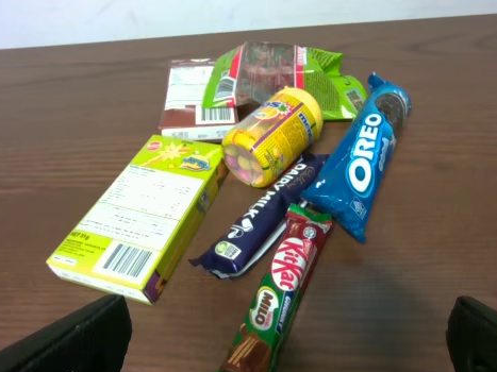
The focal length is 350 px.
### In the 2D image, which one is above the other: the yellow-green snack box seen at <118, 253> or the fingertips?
In the 2D image, the yellow-green snack box seen at <118, 253> is above the fingertips.

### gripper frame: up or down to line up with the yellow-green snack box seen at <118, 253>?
Move down.

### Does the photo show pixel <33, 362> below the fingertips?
Yes.

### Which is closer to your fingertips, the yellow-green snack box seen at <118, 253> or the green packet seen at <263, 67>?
Pretty sure it's the yellow-green snack box.

